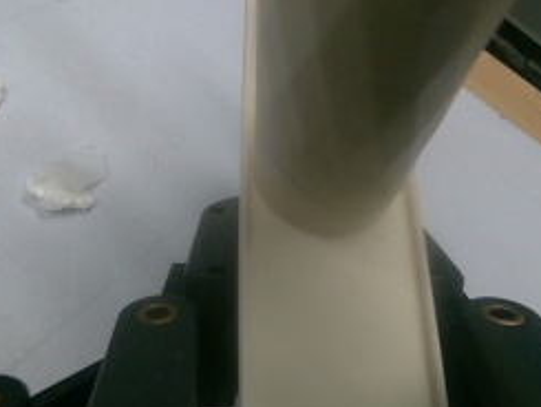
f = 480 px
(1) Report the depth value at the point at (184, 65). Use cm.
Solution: around 22.8 cm
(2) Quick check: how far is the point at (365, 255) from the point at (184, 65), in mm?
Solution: around 173 mm
